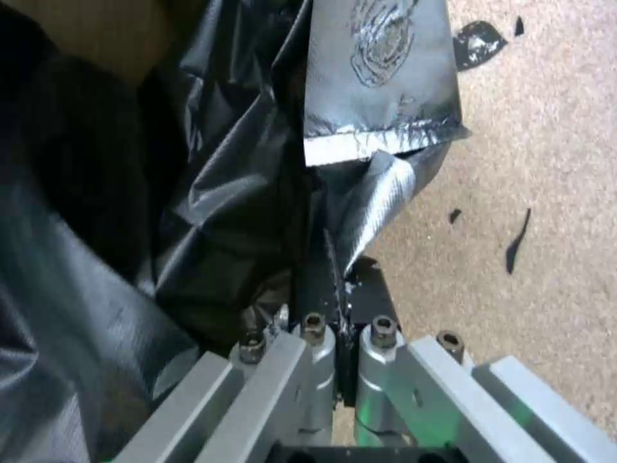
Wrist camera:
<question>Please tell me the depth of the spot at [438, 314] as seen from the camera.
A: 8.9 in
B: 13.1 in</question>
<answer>B</answer>
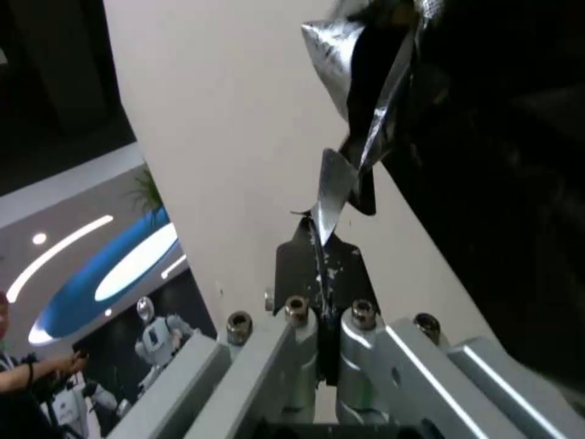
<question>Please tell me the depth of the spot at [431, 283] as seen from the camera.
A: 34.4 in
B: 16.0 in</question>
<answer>B</answer>
